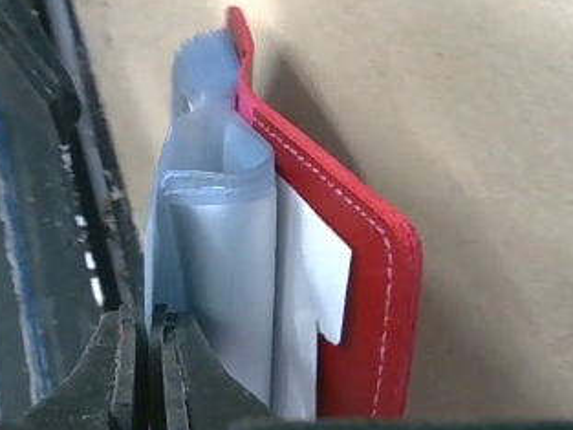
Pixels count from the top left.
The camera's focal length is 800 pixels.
Input: Not the pixel distance, the real one: how far is the spot at pixel (x=302, y=30) from the spot at pixel (x=90, y=215)?
Output: 152 mm
Input: From where the camera sits, does the spot at pixel (x=259, y=293) lie nearer than the spot at pixel (x=555, y=385)? Answer yes or no.
Output: yes
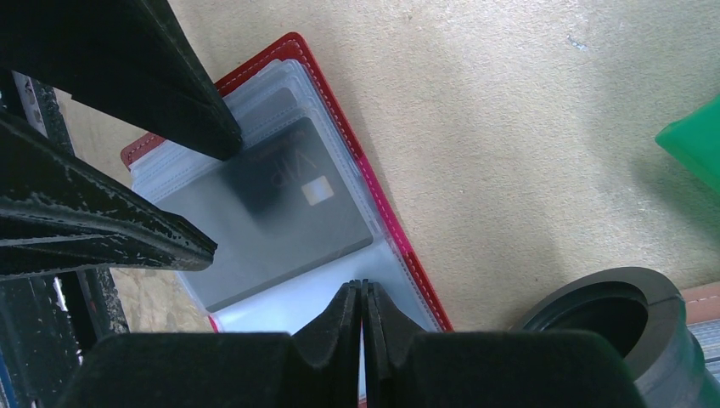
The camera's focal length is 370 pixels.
Input: Not the pixel distance, the real one: how far is the spot at pixel (x=497, y=268) from the spot at pixel (x=138, y=23)?
Output: 141 mm
Input: From where the camera sits, does the spot at pixel (x=662, y=353) lie nearer than the spot at pixel (x=323, y=183)? Answer yes or no.
Output: yes
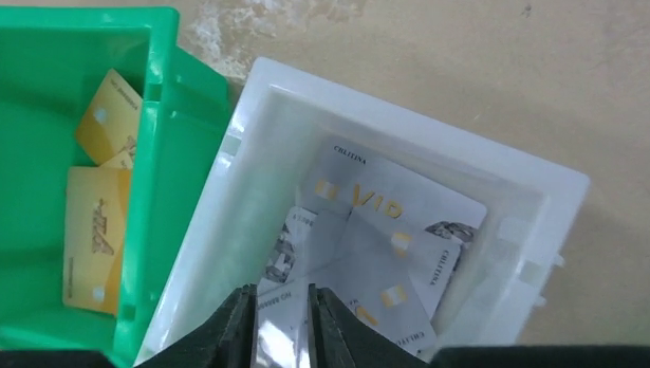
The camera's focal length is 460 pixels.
Input: Not the pixel distance, the real one: how far is the spot at pixel (x=627, y=209) from the spot at pixel (x=262, y=112)?
Output: 172 mm
Input: From where the camera sits, does the spot at pixel (x=65, y=72) lie nearer than the spot at pixel (x=512, y=315)? Answer yes or no.
Output: no
